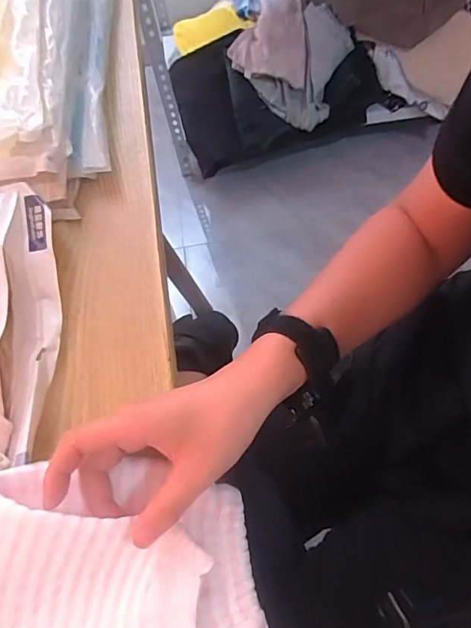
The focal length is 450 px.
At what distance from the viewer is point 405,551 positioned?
0.412 m

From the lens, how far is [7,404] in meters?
0.367

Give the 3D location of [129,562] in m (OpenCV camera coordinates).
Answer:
(-0.067, 0.163, 0.284)

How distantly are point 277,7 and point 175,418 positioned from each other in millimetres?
1236

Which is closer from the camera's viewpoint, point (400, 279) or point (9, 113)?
point (400, 279)

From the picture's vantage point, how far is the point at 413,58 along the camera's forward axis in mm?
1162

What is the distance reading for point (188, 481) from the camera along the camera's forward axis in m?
0.270

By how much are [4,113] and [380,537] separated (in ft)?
1.701

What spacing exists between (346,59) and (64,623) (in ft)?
4.149

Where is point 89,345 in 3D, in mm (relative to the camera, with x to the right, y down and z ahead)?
(-119, 30, 391)

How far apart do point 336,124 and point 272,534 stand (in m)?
1.098

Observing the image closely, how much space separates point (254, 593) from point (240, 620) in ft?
0.062

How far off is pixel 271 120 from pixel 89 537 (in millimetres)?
1152

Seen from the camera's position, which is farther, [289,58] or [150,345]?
[289,58]

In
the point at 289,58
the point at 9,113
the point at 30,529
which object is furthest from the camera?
the point at 289,58

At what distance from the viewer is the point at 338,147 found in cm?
137.4

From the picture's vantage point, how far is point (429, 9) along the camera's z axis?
1.120 meters

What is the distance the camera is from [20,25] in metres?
0.462

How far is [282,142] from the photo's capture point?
1.247m

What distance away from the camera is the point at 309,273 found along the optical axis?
1.257 m

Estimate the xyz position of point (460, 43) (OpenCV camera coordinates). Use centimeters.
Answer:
(55.6, -64.4, 114.8)

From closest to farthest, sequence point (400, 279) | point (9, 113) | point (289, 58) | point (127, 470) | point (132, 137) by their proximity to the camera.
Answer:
point (127, 470) → point (400, 279) → point (9, 113) → point (132, 137) → point (289, 58)

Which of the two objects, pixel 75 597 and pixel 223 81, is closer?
pixel 75 597
